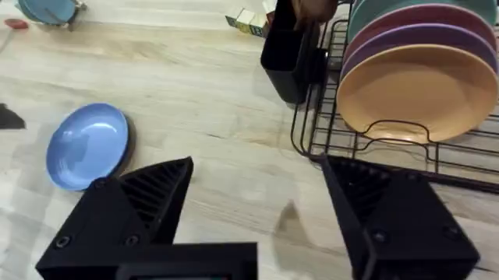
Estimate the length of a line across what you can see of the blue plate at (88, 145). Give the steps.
Real span ≈ 18.2 cm
Edge pixels: (46, 167), (128, 124)
Span in the image = √((128 - 46)² + (167 - 124)²) = 93 px
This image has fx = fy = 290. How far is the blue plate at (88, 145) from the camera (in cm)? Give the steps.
Distance from the camera = focal length · real span / span in the image = 290 · 18.2 / 93 = 56.8 cm
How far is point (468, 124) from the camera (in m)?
0.36
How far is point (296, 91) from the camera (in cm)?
41.8
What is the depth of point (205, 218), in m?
0.46
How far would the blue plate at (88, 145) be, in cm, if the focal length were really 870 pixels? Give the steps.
Distance from the camera = focal length · real span / span in the image = 870 · 18.2 / 93 = 170.3 cm
